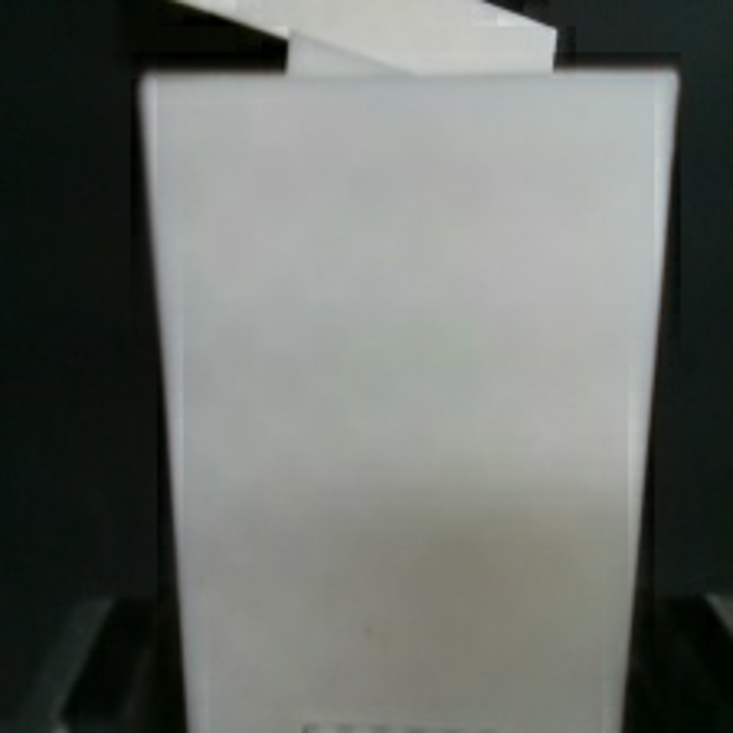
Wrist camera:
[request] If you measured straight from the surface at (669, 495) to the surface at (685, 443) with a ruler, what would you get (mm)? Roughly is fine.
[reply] 17 millimeters
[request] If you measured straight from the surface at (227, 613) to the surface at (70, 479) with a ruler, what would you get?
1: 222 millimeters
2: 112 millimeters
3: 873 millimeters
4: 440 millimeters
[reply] 1
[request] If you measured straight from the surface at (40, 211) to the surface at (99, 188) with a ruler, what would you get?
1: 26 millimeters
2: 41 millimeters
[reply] 1
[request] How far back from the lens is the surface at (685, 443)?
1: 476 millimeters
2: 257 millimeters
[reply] 2
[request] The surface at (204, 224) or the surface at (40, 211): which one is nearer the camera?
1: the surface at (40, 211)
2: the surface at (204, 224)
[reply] 2
